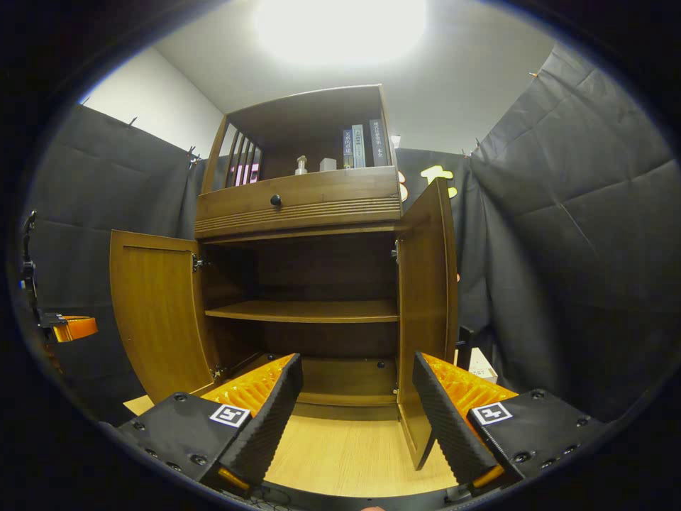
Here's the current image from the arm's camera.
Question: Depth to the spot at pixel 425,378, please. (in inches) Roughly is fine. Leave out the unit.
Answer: 4

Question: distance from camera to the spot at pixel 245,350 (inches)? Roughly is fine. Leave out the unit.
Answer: 28

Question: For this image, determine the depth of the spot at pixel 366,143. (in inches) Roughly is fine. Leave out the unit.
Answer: 26

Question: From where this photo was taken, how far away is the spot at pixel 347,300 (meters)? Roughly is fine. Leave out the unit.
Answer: 0.77

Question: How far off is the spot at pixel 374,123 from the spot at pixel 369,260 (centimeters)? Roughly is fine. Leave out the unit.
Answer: 55

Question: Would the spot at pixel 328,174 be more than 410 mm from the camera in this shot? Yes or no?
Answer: Yes

